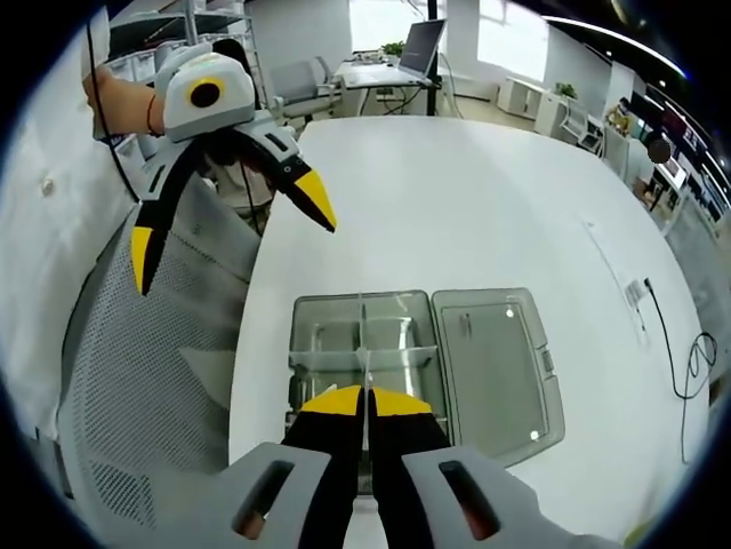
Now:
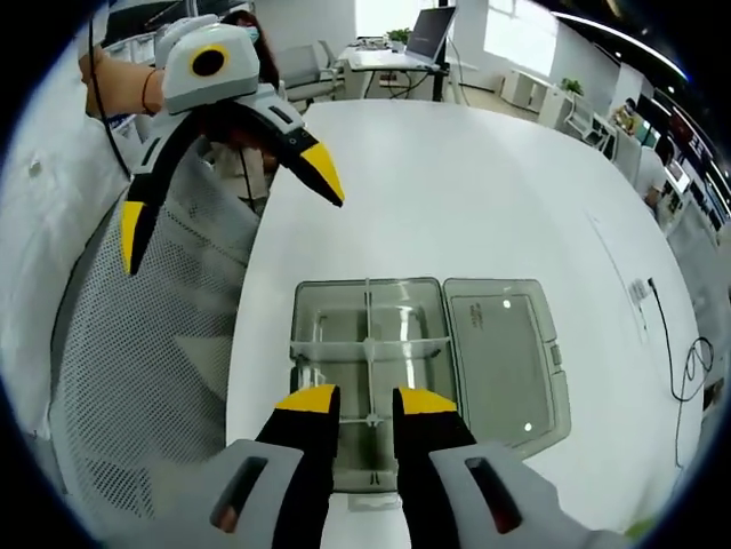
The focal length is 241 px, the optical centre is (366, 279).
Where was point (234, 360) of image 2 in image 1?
[237, 371]
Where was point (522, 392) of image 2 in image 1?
[514, 397]
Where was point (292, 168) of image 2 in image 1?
[288, 194]
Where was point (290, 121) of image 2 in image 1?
[285, 149]
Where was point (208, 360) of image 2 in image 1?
[211, 372]
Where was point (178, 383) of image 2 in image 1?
[184, 392]
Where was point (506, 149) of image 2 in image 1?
[498, 160]
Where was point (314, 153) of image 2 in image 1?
[307, 181]
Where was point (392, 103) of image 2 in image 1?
[386, 120]
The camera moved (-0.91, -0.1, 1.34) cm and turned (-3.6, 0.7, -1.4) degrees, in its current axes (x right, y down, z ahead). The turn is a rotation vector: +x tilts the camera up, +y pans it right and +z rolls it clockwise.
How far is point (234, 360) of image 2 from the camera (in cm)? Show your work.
In image 1: (237, 371)
Lens distortion: too large to triangulate
Depth ≈ 20.3 cm
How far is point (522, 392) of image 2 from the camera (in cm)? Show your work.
In image 1: (514, 397)
Lens distortion: too large to triangulate
Depth ≈ 15.9 cm
